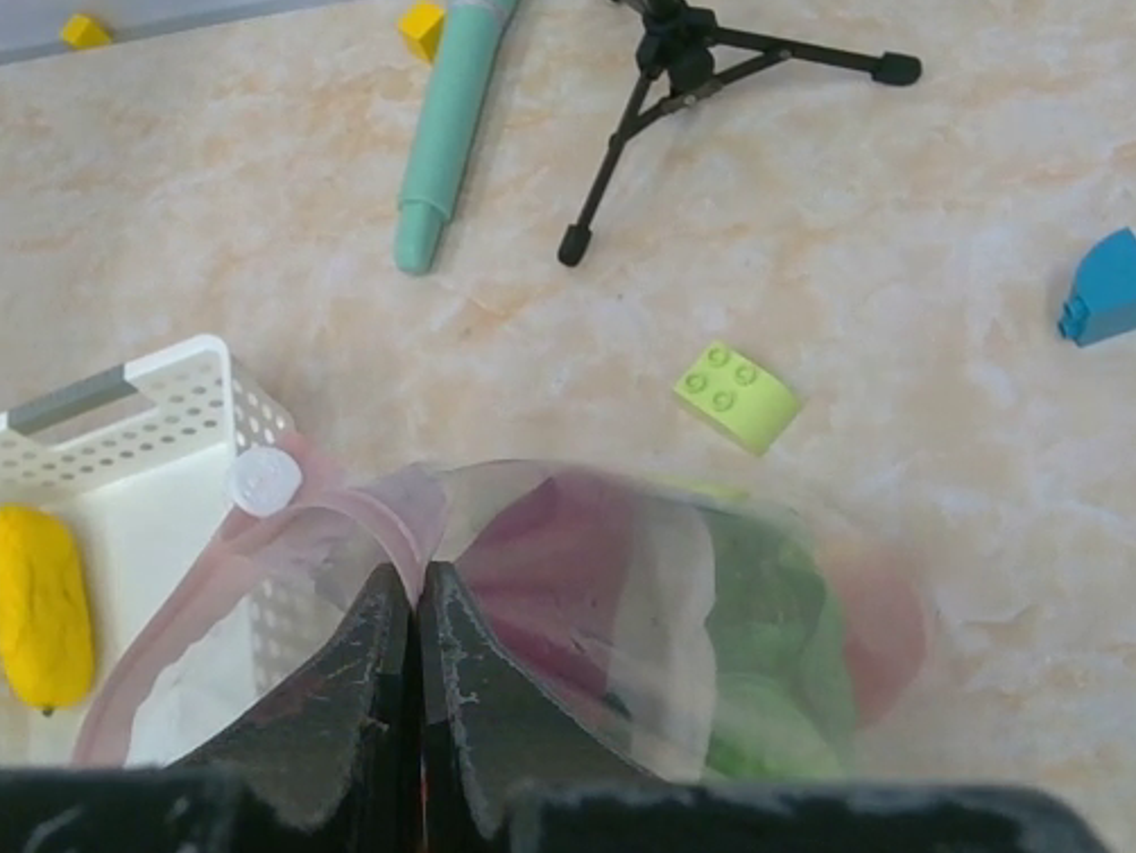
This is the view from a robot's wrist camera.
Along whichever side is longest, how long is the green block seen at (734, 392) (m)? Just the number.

0.048

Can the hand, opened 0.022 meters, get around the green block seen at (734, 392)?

Nope

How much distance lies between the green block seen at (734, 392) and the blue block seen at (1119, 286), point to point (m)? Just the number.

0.156

